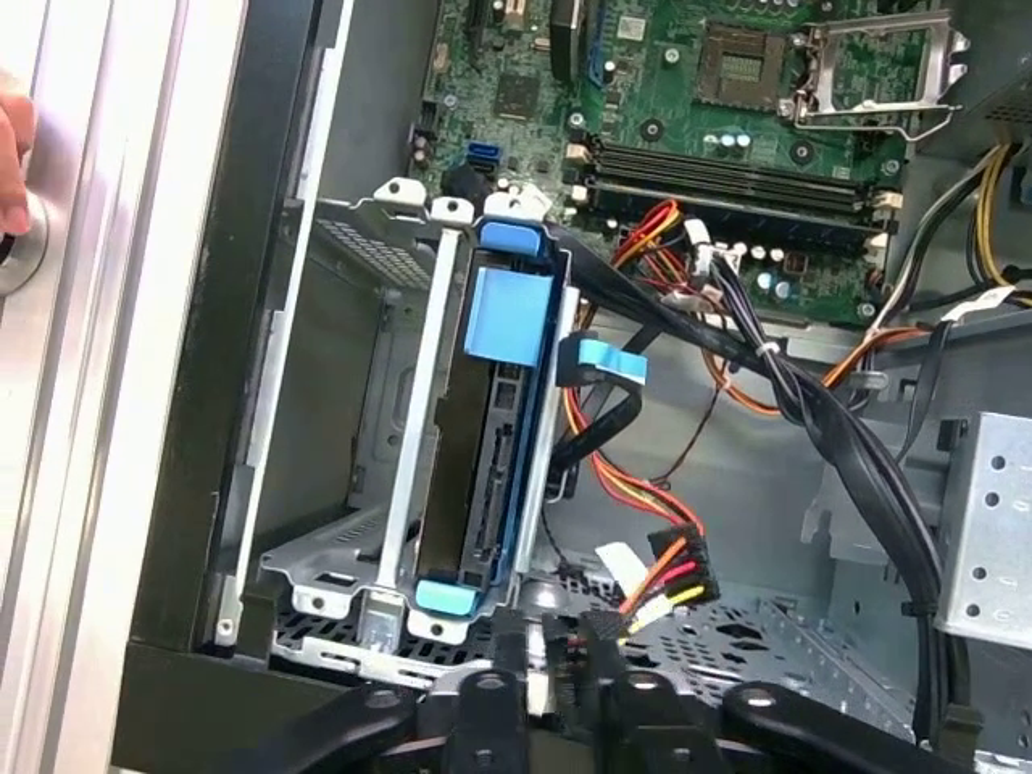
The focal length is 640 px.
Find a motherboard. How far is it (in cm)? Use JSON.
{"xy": [615, 105], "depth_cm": 32.5}
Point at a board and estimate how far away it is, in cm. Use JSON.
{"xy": [492, 92], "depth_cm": 33.0}
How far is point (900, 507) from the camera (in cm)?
21.2
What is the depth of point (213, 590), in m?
0.18
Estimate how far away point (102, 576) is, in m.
0.36
